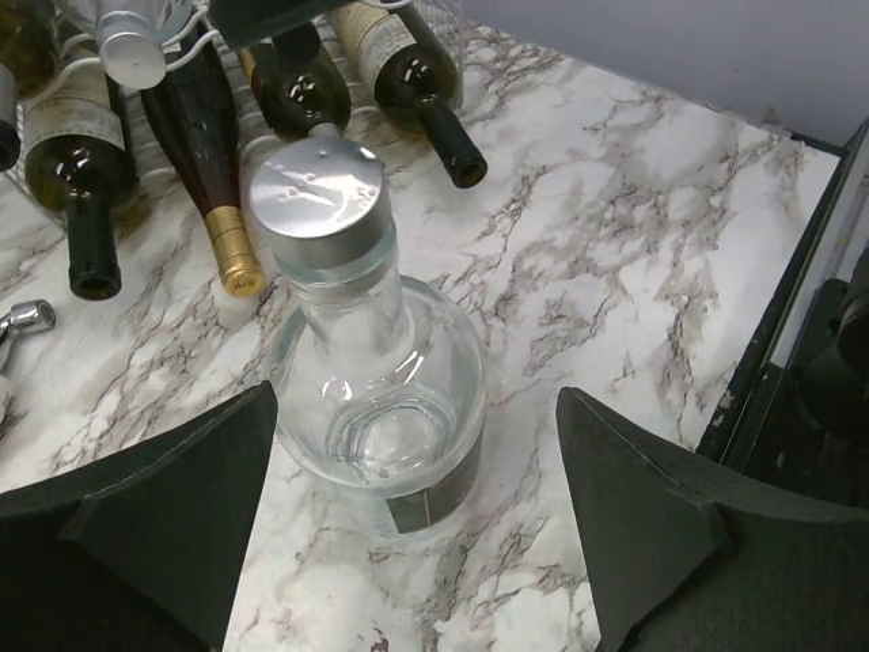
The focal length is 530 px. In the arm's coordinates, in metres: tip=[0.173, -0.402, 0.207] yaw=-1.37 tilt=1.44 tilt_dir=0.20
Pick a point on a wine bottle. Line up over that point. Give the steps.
Wine bottle: pixel (192, 105)
Spot straight below the gripper: (426, 477)
Offset right in the picture ≈ -0.191 m
Offset up in the picture ≈ 0.314 m
Picture right, in the arm's axes = (cos(yaw), sin(yaw)) = (cos(-1.37), sin(-1.37)) = (0.199, -0.980)
Picture up, in the arm's axes = (-sin(yaw), cos(yaw)) = (0.980, 0.199)
Move = offset right × picture right + offset up × picture up = -0.191 × (0.199, -0.980) + 0.314 × (0.980, 0.199) = (0.270, 0.250) m
Goal = tip + move = (0.173, -0.402) + (0.270, 0.250) = (0.443, -0.152) m
Distance to move = √(0.270² + 0.250²) = 0.368 m
Lined up to begin with (within 0.02 m)? 0.368 ≥ 0.02, so no
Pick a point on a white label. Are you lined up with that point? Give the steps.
White label: pixel (76, 109)
Spot straight below the gripper: (426, 477)
Offset right in the picture ≈ -0.267 m
Offset up in the picture ≈ 0.290 m
Picture right, in the arm's axes = (cos(yaw), sin(yaw)) = (cos(-1.37), sin(-1.37)) = (0.199, -0.980)
Picture up, in the arm's axes = (-sin(yaw), cos(yaw)) = (0.980, 0.199)
Move = offset right × picture right + offset up × picture up = -0.267 × (0.199, -0.980) + 0.290 × (0.980, 0.199) = (0.231, 0.319) m
Goal = tip + move = (0.173, -0.402) + (0.231, 0.319) = (0.404, -0.083) m
Distance to move = √(0.231² + 0.319²) = 0.394 m
Lined up (within 0.02 m)? 0.394 ≥ 0.02, so no
